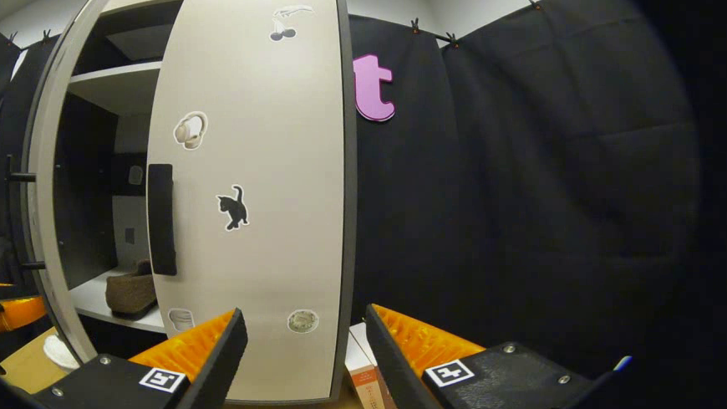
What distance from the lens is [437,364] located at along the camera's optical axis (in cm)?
8.9

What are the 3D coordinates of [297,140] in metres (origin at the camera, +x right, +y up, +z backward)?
(-0.077, 0.087, -0.299)

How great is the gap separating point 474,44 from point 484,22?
1.922ft

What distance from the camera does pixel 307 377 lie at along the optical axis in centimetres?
33.5

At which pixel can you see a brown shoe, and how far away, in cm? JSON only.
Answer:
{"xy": [131, 290], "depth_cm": 25.2}

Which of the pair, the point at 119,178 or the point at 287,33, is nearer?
the point at 287,33

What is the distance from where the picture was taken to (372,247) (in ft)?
2.568

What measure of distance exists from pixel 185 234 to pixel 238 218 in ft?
0.230

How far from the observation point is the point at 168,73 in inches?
9.12

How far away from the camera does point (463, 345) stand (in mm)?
100

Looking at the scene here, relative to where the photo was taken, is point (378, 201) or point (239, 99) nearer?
point (239, 99)

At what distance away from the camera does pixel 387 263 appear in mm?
804

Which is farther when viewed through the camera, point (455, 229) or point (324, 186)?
point (455, 229)

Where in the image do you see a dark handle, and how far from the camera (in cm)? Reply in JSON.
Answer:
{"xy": [160, 220], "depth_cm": 21.8}

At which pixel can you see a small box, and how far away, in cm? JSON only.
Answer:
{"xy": [366, 380], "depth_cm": 36.1}

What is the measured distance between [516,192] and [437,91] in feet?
1.620

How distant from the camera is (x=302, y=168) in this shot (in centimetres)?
30.4

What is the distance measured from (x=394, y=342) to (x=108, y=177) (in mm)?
750

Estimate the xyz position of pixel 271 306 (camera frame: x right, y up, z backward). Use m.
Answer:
(-0.110, -0.151, -0.305)

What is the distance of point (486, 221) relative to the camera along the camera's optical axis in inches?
33.60
